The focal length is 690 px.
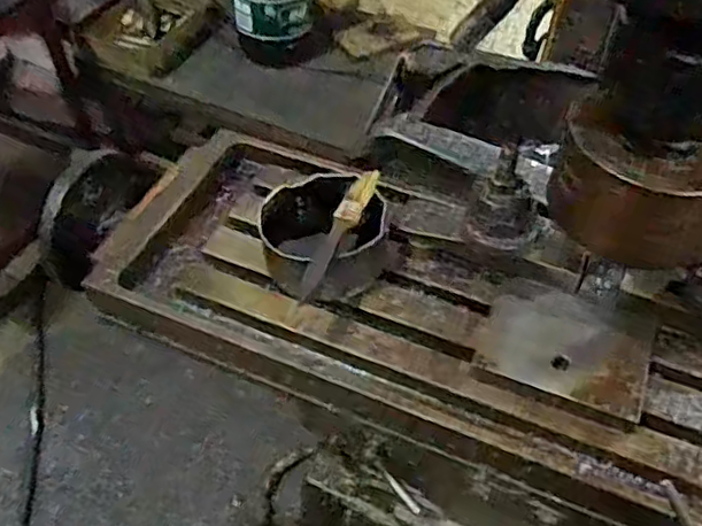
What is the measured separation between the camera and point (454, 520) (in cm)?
63.2

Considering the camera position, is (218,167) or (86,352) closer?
(218,167)

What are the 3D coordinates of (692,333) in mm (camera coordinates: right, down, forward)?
(277, 58, 558)

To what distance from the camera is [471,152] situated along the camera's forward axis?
2.322ft

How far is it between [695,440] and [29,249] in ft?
5.18

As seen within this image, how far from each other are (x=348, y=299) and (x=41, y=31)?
4.773 feet

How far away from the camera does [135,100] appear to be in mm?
1638

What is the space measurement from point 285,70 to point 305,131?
159 mm

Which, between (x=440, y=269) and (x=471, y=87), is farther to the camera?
(x=471, y=87)

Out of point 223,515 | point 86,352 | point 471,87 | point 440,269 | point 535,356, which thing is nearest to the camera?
point 535,356

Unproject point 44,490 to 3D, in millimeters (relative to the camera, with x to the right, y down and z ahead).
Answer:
(-617, 459, 1368)

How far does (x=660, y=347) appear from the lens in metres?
0.56

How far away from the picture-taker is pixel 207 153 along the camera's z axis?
717 mm

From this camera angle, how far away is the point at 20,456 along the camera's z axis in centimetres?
143.1

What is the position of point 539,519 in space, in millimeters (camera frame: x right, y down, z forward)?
(151, 206, 547)

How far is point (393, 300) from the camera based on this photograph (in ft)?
1.97

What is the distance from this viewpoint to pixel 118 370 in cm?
152.5

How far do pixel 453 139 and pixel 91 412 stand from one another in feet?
3.65

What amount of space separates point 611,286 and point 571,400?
0.345ft

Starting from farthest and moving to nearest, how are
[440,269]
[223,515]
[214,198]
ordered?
1. [223,515]
2. [214,198]
3. [440,269]

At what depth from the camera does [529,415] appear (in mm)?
530

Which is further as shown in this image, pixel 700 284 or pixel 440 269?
pixel 440 269

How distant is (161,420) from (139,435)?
54 millimetres
